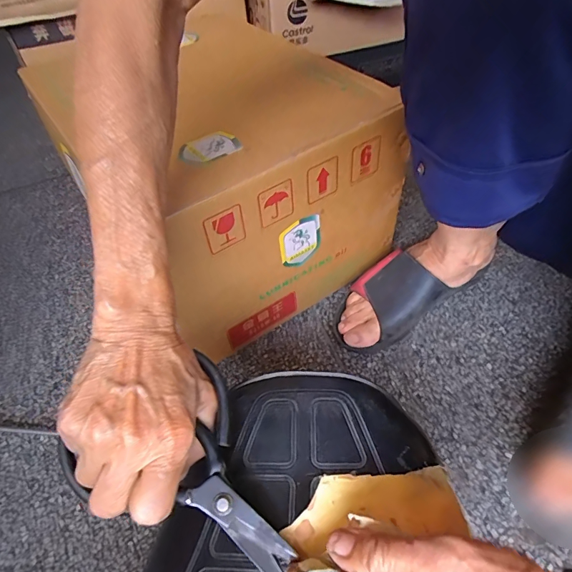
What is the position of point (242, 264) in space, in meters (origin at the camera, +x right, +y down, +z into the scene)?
(-0.043, -0.021, 0.401)

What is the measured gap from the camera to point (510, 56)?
0.650 feet

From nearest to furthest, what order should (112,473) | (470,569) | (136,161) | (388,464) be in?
1. (470,569)
2. (112,473)
3. (136,161)
4. (388,464)

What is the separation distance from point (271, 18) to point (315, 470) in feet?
2.13

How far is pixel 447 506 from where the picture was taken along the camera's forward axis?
0.26 m

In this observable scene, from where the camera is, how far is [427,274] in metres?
0.46

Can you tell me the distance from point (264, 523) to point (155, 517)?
6.4 cm

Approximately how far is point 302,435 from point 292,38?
2.047 feet

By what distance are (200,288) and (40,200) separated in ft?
1.78

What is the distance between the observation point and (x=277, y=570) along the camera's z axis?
22.8 centimetres

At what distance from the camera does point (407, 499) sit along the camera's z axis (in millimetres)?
254

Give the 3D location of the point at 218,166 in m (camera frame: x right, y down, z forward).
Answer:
(-0.060, -0.105, 0.356)

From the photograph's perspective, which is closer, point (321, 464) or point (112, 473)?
point (112, 473)

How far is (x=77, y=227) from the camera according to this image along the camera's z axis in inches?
26.91

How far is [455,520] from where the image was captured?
0.838 feet

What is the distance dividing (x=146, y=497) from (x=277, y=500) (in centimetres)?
8.3

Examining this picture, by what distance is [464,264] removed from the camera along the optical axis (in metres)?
0.45

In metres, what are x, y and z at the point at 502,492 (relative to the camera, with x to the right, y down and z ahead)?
(0.205, 0.196, 0.378)

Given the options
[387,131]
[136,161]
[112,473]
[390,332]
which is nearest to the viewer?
[112,473]

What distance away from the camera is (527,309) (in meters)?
0.52

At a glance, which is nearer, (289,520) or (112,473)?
(112,473)

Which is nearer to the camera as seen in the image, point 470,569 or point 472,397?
point 470,569

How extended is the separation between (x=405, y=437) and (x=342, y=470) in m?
0.06
